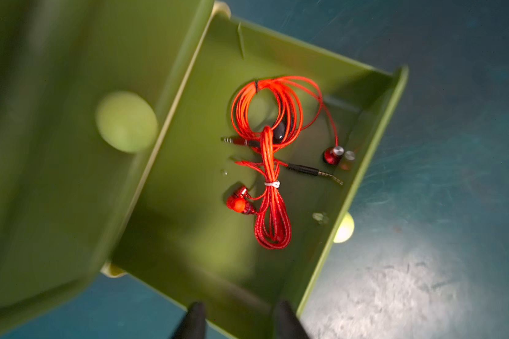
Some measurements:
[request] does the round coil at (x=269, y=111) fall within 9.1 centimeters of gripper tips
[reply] No.
